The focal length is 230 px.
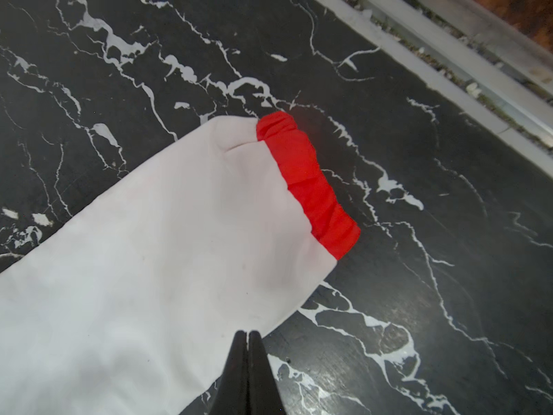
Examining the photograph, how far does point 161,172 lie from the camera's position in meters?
0.141

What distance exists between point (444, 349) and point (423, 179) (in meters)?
0.086

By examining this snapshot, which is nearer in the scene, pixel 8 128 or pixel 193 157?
pixel 193 157

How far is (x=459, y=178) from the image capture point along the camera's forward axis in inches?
5.30

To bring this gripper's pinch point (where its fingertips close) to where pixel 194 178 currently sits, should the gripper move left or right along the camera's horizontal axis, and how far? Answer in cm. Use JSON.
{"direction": "left", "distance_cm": 4.0}

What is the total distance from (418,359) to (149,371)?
0.159 m

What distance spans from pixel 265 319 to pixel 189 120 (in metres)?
0.126

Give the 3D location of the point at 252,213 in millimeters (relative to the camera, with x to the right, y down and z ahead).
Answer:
(-14, 3, 130)

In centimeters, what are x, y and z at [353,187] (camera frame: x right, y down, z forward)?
(4.3, -1.1, 14.0)

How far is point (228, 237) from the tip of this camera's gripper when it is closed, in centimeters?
5.6

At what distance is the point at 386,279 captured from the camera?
0.139 m

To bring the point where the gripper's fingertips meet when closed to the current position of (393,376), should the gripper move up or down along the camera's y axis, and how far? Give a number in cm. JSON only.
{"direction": "down", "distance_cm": 3.7}

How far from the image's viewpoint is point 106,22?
0.519ft

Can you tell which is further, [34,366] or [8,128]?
[8,128]

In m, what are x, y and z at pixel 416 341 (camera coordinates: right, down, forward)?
(0.076, 0.069, 0.137)

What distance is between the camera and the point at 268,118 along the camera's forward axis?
0.425 feet

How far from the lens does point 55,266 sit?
151 mm

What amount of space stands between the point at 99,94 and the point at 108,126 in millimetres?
24

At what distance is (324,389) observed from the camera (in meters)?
0.142

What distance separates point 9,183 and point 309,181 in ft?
0.809

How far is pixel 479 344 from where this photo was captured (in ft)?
0.440

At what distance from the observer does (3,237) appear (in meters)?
0.171

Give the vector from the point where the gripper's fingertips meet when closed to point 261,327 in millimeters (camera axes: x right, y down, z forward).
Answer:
(2, 11, 35)

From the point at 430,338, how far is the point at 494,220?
0.066 m
